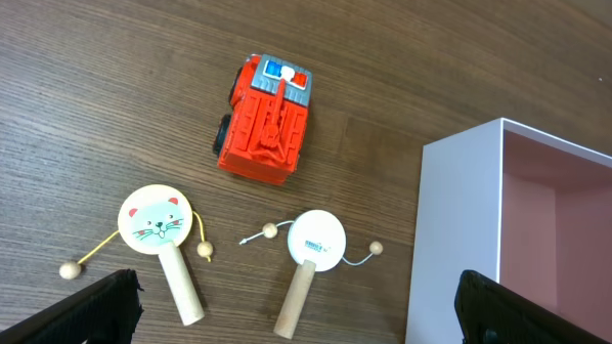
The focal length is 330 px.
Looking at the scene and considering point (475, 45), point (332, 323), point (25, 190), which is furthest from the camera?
point (475, 45)

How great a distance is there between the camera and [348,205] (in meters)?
0.30

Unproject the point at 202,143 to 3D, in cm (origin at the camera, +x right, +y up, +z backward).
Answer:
(-8.3, 2.3, -26.5)

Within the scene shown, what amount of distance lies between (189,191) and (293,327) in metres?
0.13

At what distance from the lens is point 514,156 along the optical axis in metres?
0.32

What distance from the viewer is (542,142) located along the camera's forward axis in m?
0.28

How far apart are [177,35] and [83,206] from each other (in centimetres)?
15.4

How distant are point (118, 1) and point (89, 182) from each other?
0.15 metres

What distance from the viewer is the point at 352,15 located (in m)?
0.34

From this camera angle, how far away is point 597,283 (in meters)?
0.33

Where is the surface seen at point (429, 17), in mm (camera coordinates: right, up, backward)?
(139, 174, -375)

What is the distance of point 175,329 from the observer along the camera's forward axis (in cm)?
23.6

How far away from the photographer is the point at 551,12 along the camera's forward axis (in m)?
0.45

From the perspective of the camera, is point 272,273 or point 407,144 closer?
point 272,273

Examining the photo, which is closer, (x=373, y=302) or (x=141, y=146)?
(x=141, y=146)

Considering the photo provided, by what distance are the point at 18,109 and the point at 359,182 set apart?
0.27 metres

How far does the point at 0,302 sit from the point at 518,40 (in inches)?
22.32

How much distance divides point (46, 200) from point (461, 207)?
30.6 centimetres

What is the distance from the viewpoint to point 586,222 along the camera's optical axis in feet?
1.15

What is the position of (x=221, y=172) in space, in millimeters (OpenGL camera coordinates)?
(-68, 0, -266)

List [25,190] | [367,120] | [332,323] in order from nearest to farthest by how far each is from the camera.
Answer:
[25,190] < [332,323] < [367,120]

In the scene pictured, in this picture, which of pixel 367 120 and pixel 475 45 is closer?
pixel 367 120

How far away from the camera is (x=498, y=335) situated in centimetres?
7.8
